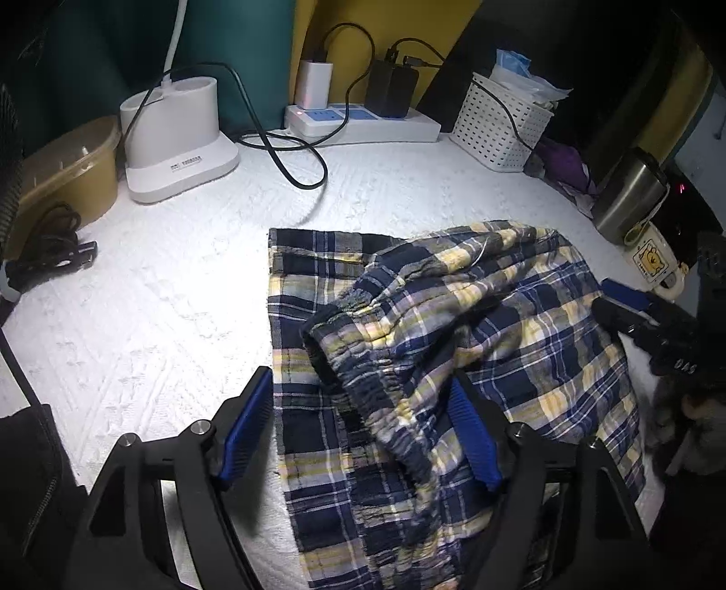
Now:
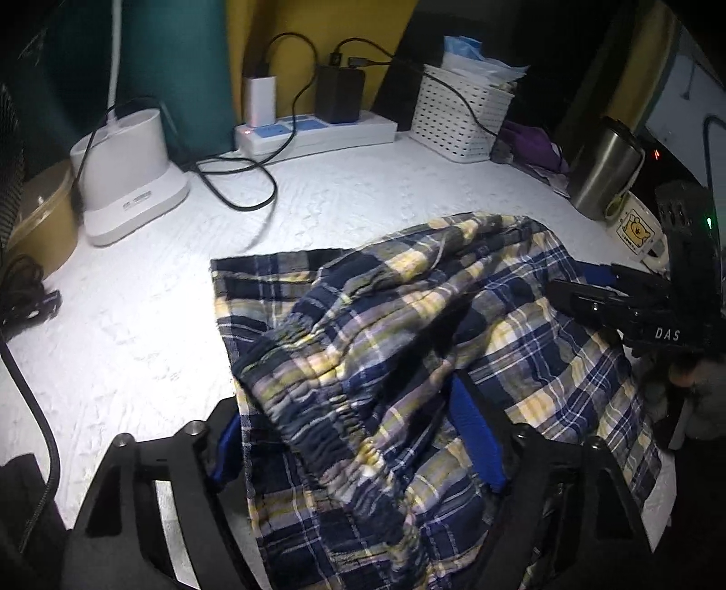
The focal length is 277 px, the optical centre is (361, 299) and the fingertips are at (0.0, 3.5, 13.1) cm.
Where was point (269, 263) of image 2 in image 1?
[326, 241]
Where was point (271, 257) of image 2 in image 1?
[328, 234]
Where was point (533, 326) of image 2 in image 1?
[559, 328]
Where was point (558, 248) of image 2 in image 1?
[582, 263]
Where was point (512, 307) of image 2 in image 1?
[540, 310]
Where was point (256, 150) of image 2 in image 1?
[308, 132]
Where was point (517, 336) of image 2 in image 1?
[545, 335]
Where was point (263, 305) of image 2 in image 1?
[317, 281]
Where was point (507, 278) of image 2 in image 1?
[536, 284]
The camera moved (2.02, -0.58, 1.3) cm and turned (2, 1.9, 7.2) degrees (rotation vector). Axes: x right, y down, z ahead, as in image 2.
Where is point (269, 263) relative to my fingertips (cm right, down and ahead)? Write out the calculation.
Same point in image 1: (326, 241)
Lens distortion: small
With the camera's turn undone = (326, 241) rotated by (-2, -1.9, -7.2) degrees = (311, 256)
Disparity in x = 311 − 269 = 42 px
Pixels from centre = 311 − 361 = -50 px
Depth = (focal length × move right − pixels from centre × move ahead) ÷ disparity = (277 × 2.02 − (-50) × 1.3) ÷ 42 = (559.54 − (-65)) ÷ 42 = 624.54 ÷ 42 = 14.9 cm
Right of the camera ≈ -5.2 cm
Down from the camera ≈ -2.0 cm
From the fingertips = (right, down, depth) − fingertips = (-5.2, -2.0, 14.9) − (0.0, 3.5, 13.1) = (-5.2, -5.5, 1.8) cm
Between the fingers? no
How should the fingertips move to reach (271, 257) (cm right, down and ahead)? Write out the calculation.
Same point in image 1: (328, 234)
Lens distortion: too large to triangulate
Depth ≈ 14.0 cm
Right of the camera ≈ -4.8 cm
Down from the camera ≈ -2.2 cm
From the fingertips = (right, down, depth) − fingertips = (-4.8, -2.2, 14.0) − (0.0, 3.5, 13.1) = (-4.8, -5.7, 0.9) cm
Between the fingers? no
